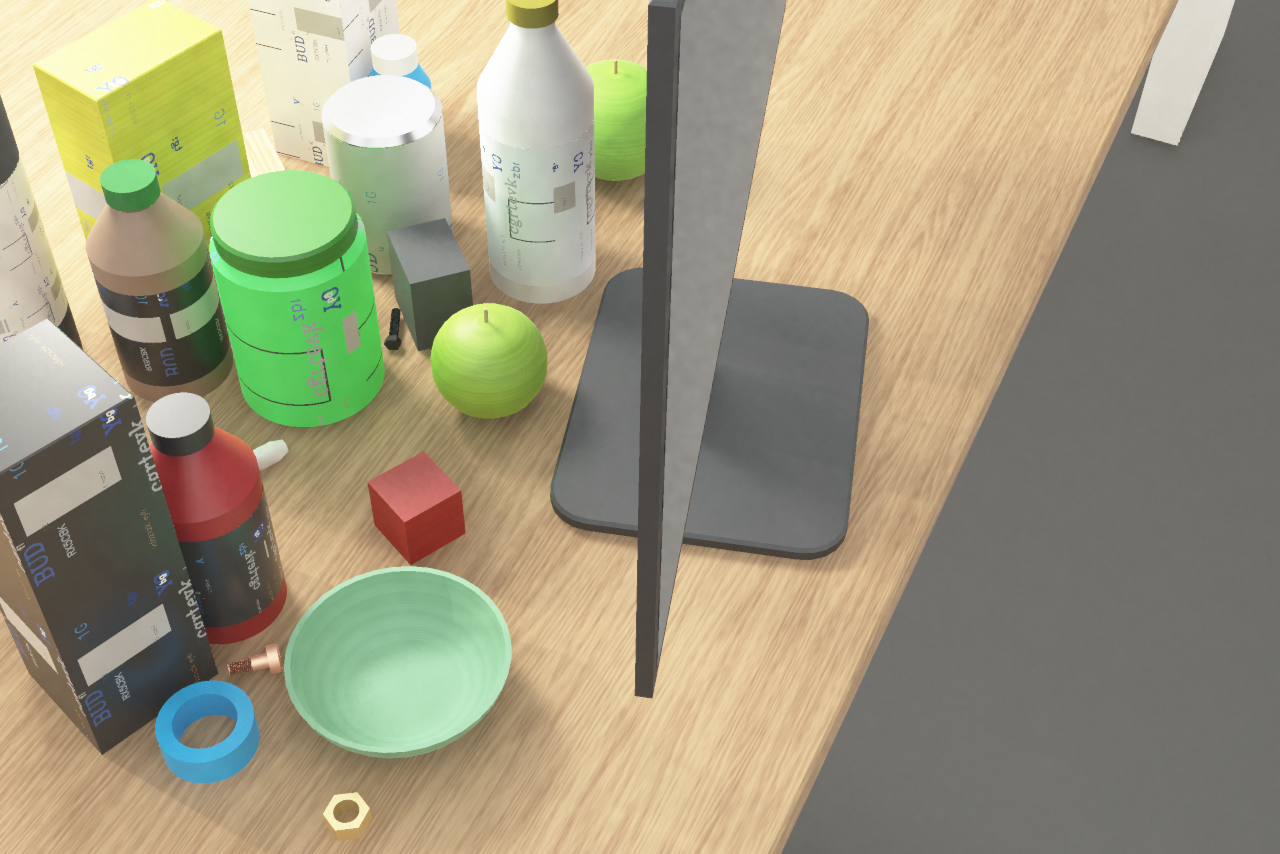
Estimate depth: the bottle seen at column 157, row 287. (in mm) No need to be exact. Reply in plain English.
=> That's 914 mm.
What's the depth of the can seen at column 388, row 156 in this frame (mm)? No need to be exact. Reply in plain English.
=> Estimated at 988 mm.
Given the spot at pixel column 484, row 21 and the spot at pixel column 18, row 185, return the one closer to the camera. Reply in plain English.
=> The spot at pixel column 18, row 185 is the nearer one.
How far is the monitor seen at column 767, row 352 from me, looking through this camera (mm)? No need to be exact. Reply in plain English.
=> Around 1003 mm.
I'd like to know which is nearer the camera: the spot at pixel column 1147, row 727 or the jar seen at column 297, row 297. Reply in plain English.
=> The jar seen at column 297, row 297 is nearer.
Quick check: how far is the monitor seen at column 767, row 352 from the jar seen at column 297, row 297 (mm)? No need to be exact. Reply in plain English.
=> Approximately 291 mm.
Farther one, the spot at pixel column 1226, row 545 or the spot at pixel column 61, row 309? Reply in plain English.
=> My answer is the spot at pixel column 1226, row 545.
